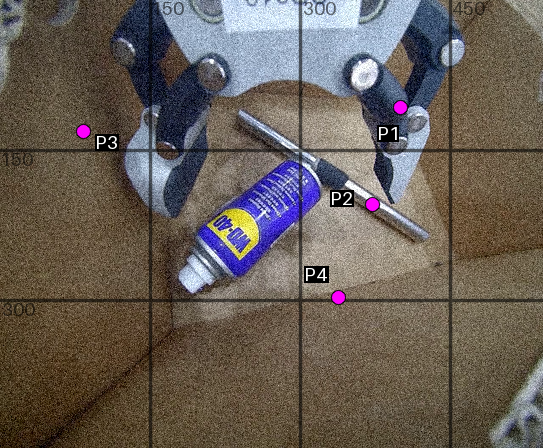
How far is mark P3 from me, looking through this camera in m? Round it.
0.07 m.
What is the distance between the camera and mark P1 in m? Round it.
0.07 m.
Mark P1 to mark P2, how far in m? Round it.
0.14 m.
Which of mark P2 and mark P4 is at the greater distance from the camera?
Mark P2.
